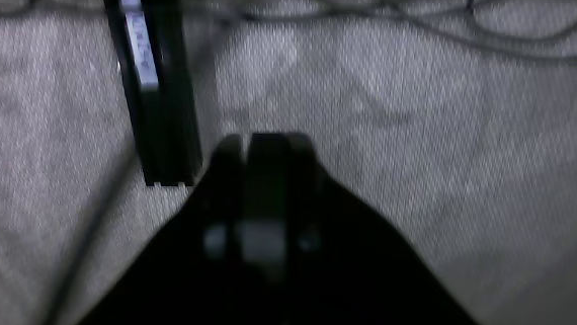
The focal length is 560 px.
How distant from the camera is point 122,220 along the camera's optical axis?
66.7cm

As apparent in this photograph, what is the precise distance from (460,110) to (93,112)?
383 millimetres

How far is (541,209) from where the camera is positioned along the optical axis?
640 mm

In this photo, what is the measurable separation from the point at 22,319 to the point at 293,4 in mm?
568

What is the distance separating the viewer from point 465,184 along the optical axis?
2.063 feet

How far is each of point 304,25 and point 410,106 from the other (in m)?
0.139

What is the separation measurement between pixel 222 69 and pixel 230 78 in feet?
0.040

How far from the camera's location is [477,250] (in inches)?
26.78

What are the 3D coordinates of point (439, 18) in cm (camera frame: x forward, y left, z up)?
(53.4, -14.5, 13.6)

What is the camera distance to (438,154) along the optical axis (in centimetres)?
61.2

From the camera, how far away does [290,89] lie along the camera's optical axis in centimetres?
58.3

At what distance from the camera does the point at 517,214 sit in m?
0.646

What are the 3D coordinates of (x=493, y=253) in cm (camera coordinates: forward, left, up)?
(68.3, -25.9, -11.5)

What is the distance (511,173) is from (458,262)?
142 millimetres

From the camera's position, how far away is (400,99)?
57.9 cm

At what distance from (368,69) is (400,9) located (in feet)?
0.215

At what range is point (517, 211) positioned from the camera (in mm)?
645

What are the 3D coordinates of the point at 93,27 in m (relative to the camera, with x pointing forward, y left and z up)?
(0.547, 0.184, 0.126)
